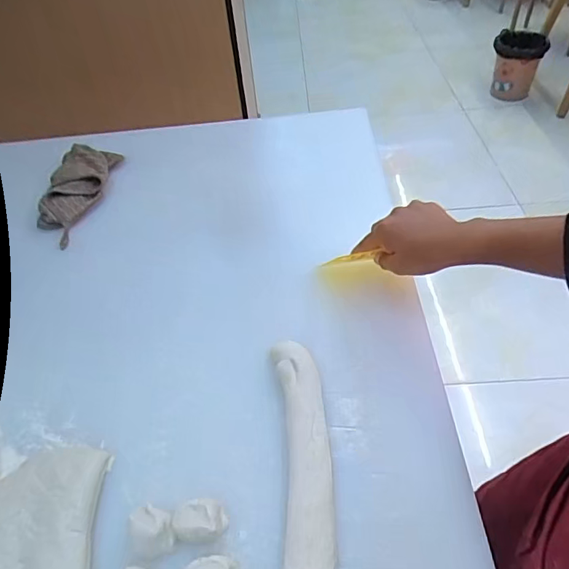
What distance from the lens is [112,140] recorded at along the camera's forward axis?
0.796m

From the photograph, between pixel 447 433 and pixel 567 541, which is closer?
pixel 567 541

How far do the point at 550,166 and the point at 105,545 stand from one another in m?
2.138

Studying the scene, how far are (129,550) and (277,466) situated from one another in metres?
0.138

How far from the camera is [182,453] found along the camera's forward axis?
0.438m

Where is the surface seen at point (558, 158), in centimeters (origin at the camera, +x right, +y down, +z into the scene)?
(116.0, -53.3, 197.7)

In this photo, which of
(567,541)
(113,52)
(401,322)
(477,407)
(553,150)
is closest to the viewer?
(567,541)

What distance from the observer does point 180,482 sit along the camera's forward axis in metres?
0.422

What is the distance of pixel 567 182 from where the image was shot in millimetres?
1939

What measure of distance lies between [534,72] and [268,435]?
240.4cm

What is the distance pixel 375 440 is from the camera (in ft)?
1.432

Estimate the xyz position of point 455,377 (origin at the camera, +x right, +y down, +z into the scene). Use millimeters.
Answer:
(488, 267, 1336)

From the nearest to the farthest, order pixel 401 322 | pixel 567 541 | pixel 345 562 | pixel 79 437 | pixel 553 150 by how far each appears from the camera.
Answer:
pixel 567 541, pixel 345 562, pixel 79 437, pixel 401 322, pixel 553 150

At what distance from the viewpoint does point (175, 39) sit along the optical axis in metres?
1.528

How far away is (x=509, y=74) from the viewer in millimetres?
2133

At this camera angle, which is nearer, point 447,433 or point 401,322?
point 447,433

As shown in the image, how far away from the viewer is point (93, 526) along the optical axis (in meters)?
0.411

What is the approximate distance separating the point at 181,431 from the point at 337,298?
234 mm

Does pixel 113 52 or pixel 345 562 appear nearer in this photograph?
pixel 345 562

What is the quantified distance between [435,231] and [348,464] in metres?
0.235

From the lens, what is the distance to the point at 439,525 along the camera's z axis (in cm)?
38.5

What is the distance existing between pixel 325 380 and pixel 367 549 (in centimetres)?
15.5

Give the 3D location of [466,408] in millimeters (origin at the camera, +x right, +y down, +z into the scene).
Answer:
(521, 355, 1338)
